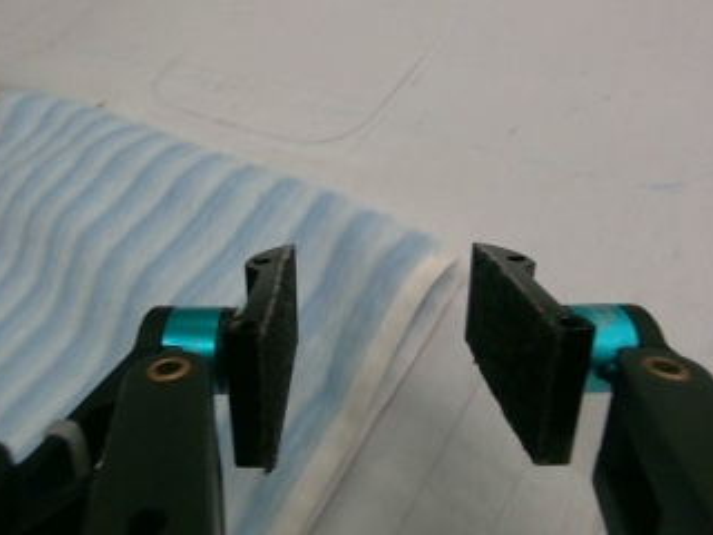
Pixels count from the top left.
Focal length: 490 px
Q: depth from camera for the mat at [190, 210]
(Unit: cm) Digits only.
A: 20.5
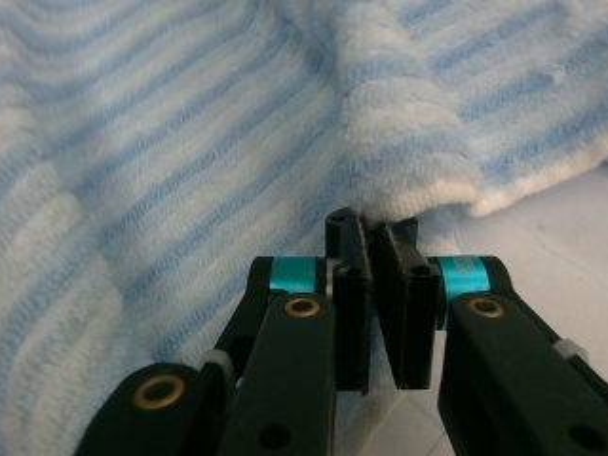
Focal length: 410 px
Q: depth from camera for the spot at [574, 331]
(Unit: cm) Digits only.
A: 10.4
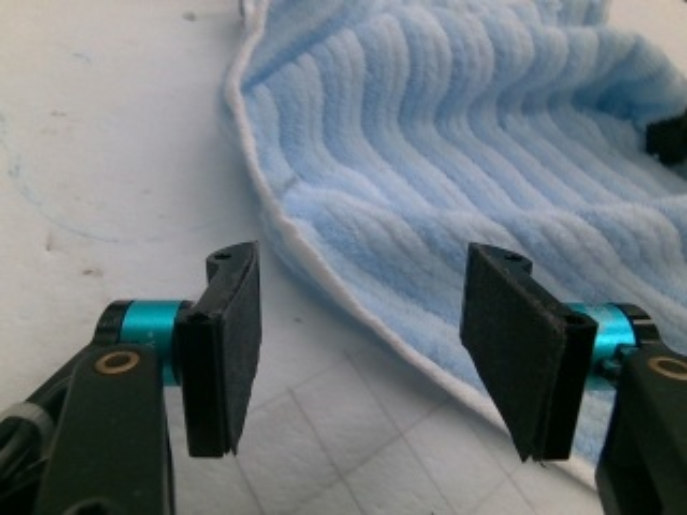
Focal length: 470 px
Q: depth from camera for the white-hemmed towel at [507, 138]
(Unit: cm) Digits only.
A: 20.6
